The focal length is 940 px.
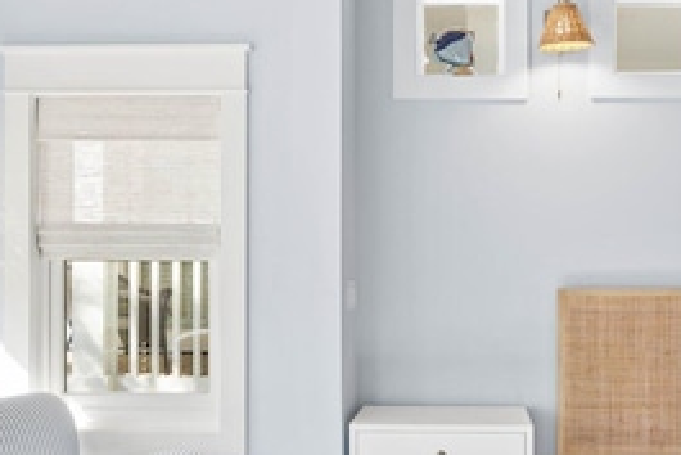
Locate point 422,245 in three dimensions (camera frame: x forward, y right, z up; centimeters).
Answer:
(365, 33, -7)

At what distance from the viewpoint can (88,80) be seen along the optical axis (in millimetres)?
3431

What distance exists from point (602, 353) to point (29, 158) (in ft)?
7.17

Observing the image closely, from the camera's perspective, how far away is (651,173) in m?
3.55

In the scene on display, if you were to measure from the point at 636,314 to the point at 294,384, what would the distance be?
131 centimetres

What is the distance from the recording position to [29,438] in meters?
2.94

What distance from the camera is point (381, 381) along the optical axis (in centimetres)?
365

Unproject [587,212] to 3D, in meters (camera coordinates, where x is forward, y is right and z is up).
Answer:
(3.58, 0.96, 0.06)

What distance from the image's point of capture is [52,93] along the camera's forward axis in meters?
3.45

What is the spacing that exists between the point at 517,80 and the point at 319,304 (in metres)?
1.18

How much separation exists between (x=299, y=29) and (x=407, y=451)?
4.87ft

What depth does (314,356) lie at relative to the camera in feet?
10.6

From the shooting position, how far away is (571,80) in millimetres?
3601

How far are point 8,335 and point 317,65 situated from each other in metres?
1.43

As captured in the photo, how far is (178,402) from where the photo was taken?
345cm

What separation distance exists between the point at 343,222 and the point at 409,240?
46 centimetres

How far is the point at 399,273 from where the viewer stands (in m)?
3.66

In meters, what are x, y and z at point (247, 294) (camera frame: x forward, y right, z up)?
(3.30, -0.31, -0.24)
